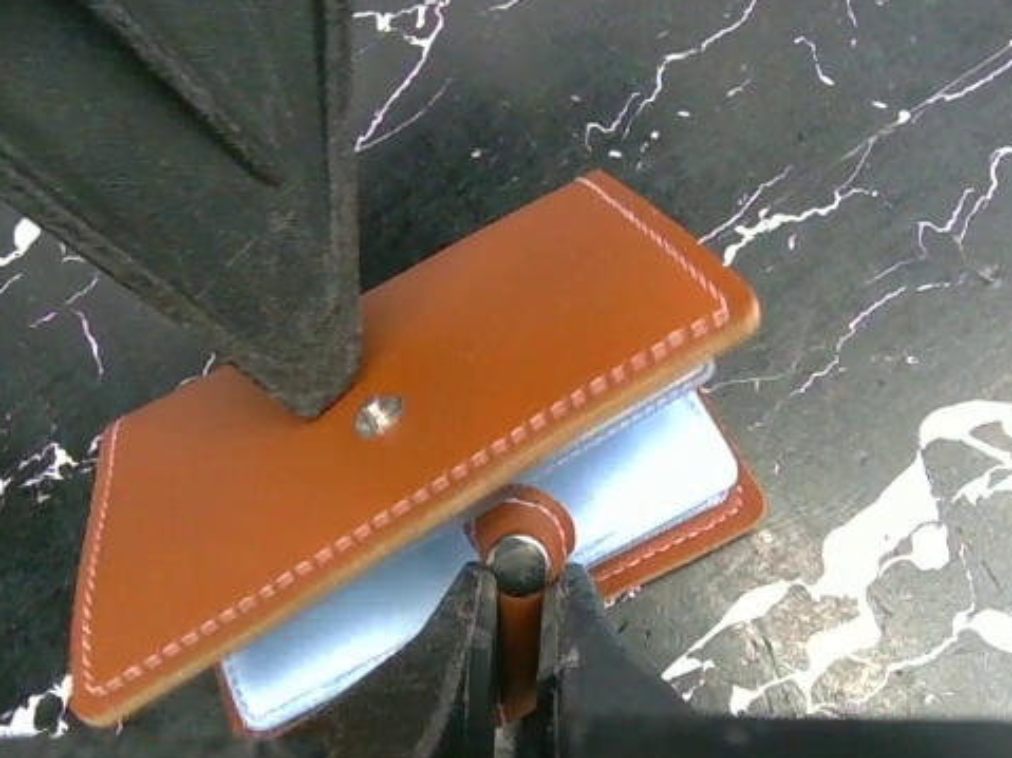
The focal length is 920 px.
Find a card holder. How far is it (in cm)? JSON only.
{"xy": [579, 307], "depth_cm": 13.9}
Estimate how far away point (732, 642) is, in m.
0.166
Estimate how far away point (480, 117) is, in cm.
19.6
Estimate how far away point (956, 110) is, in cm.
18.5
